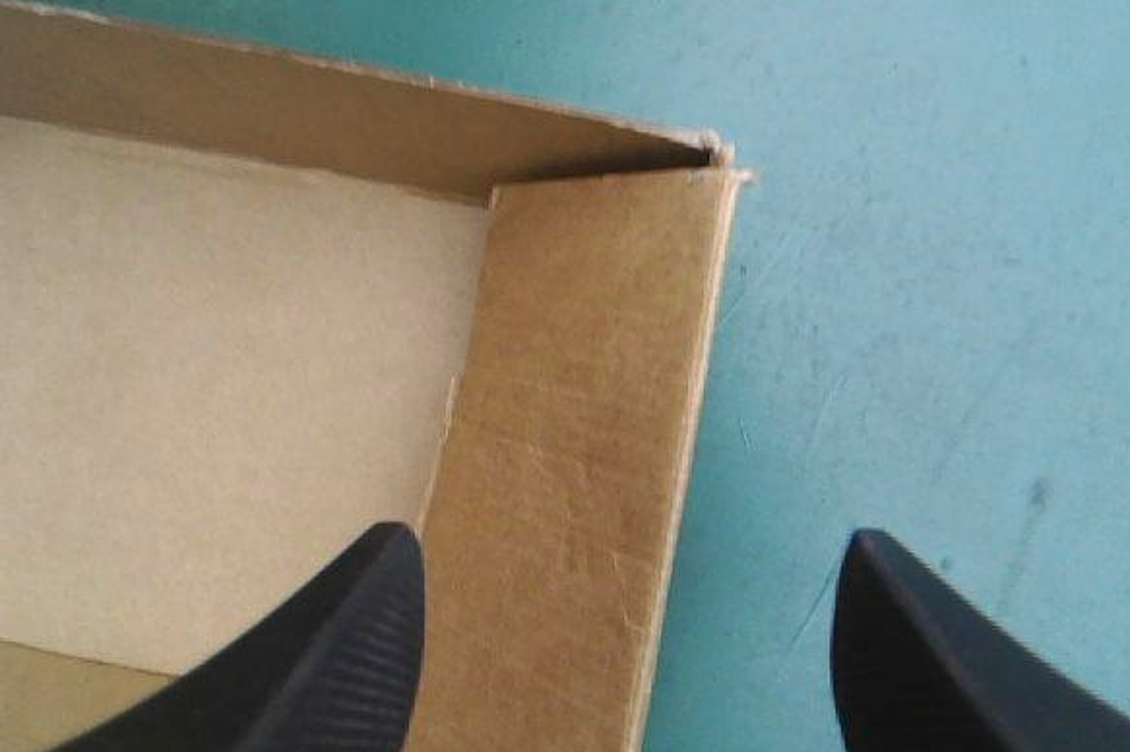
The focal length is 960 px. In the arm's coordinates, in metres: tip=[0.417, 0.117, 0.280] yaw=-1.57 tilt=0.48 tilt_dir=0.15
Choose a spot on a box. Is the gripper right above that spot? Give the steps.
Box: at (320, 299)
Spot straight below the gripper: (649, 542)
Offset right in the picture ≈ -0.116 m
Offset up in the picture ≈ 0.068 m
Picture right, in the arm's axes = (cos(yaw), sin(yaw)) = (cos(-1.57), sin(-1.57)) = (0.001, -1.000)
Picture up, in the arm's axes = (-sin(yaw), cos(yaw)) = (1.000, 0.001)
Move = offset right × picture right + offset up × picture up = -0.116 × (0.001, -1.000) + 0.068 × (1.000, 0.001) = (0.068, 0.116) m
Target = tip + move = (0.417, 0.117) + (0.068, 0.116) = (0.485, 0.233) m
Distance to move = √(0.068² + 0.116²) = 0.134 m
Lined up (within 0.02 m)? 0.134 ≥ 0.02, so no
